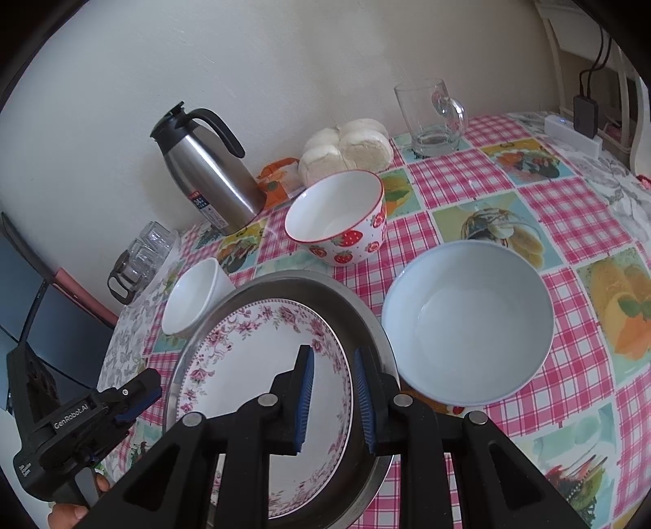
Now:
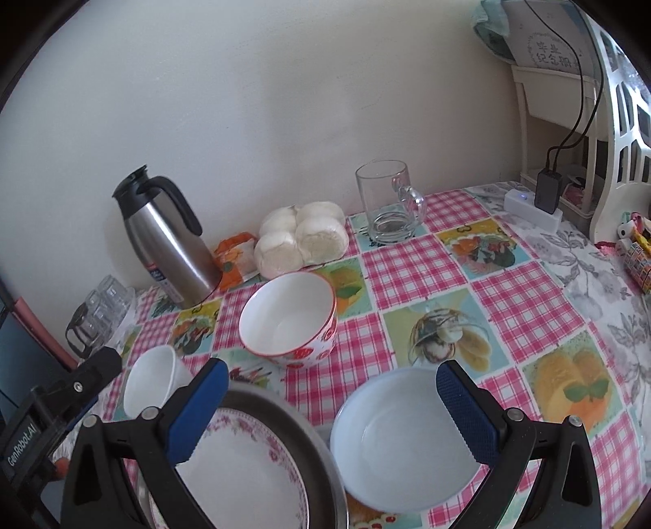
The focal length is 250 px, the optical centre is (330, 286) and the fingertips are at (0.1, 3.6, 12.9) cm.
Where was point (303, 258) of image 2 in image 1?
[348, 168]
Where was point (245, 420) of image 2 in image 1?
[288, 308]
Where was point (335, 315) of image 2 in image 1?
[384, 203]
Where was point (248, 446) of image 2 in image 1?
[291, 338]
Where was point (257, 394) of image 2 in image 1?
[302, 277]
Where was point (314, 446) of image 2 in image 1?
[362, 318]
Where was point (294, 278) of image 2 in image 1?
[341, 177]
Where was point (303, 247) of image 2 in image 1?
[348, 158]
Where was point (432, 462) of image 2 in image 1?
[493, 353]
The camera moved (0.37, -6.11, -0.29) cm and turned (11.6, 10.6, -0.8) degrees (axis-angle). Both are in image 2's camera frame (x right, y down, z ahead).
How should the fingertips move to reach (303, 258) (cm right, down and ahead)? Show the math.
Match in image 1: (348, 168)
Lens distortion: too large to triangulate
Estimated depth ≈ 38.1 cm
Right of the camera ≈ -4.2 cm
Down from the camera ≈ -4.4 cm
From the fingertips = (right, down, depth) − fingertips = (-4.2, -4.4, 38.1) − (0.1, 3.6, 12.9) = (-4.3, -8.0, 25.2) cm
Between the fingers? no
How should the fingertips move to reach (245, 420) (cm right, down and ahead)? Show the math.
Match in image 1: (288, 308)
Lens distortion: too large to triangulate
Estimated depth ≈ 18.5 cm
Right of the camera ≈ -7.3 cm
Down from the camera ≈ 11.6 cm
From the fingertips = (right, down, depth) − fingertips = (-7.3, 11.6, 18.5) − (0.1, 3.6, 12.9) = (-7.4, 8.0, 5.6) cm
Between the fingers? no
